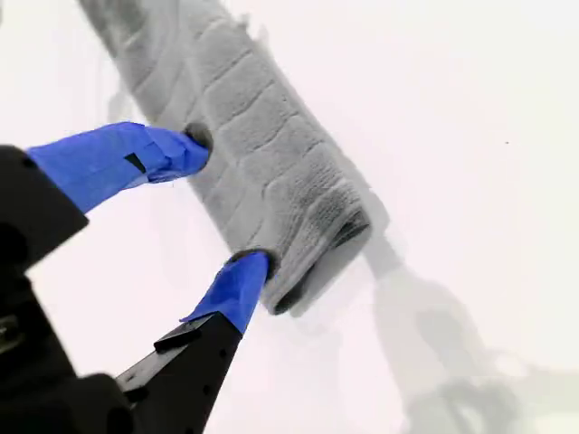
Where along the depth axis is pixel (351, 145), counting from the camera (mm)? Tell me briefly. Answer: Looking through the camera, pixel (351, 145) is about 209 mm away.
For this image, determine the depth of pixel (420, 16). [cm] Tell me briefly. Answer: The depth of pixel (420, 16) is 18.0 cm.
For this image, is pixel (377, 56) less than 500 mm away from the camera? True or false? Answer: true
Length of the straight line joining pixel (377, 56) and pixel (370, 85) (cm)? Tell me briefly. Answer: The distance from pixel (377, 56) to pixel (370, 85) is 1.3 cm.
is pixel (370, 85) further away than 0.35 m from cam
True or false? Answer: false
